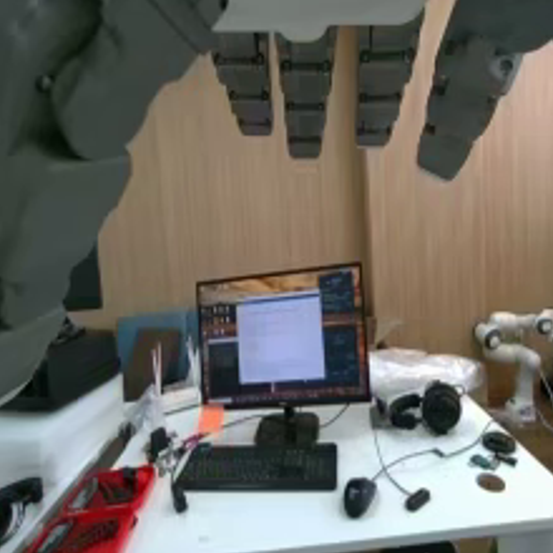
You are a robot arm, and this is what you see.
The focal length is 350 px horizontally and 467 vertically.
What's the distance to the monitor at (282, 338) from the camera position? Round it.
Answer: Approx. 108 centimetres
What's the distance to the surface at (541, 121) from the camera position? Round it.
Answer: Approx. 246 centimetres
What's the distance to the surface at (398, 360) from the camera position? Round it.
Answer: Approx. 114 centimetres
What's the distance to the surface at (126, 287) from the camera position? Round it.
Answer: Approx. 276 centimetres
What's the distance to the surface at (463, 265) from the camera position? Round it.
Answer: Approx. 249 centimetres
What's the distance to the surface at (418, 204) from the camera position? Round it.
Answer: Approx. 246 centimetres
